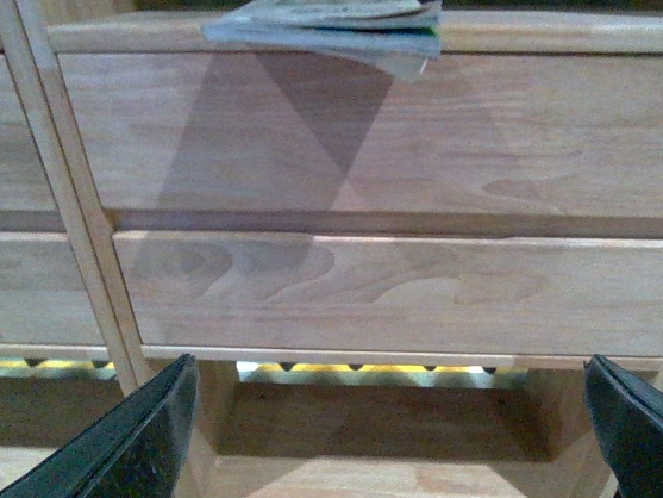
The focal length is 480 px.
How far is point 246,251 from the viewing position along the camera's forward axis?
0.45 meters

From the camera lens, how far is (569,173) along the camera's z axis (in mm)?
388

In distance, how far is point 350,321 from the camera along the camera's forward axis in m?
0.49

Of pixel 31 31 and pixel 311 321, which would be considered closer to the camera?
pixel 31 31

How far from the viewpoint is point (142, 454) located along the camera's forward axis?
0.08 meters

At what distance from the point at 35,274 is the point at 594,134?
1.756ft

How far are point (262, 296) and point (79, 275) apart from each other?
18.7cm

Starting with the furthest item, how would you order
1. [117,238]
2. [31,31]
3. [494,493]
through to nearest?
1. [494,493]
2. [117,238]
3. [31,31]

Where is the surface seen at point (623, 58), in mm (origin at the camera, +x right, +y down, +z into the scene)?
(217, -141, 347)

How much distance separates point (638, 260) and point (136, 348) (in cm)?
52.1

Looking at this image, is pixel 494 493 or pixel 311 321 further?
pixel 494 493

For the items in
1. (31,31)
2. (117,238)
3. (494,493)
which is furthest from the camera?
(494,493)

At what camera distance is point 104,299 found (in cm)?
49.0

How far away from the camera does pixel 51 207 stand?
44.3 cm

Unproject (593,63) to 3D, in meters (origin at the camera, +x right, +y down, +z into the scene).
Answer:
(0.195, -0.138, 0.349)

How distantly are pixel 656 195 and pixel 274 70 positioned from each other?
1.097ft

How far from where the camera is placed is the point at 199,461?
685 millimetres

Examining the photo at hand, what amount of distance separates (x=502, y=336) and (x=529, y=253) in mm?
102

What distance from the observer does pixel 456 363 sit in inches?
19.86

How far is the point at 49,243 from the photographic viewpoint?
46.5cm

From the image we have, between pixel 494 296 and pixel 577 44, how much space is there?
0.23 metres

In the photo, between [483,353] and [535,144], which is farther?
[483,353]

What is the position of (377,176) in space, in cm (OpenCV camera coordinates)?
(3.9, -6.0, 40.1)
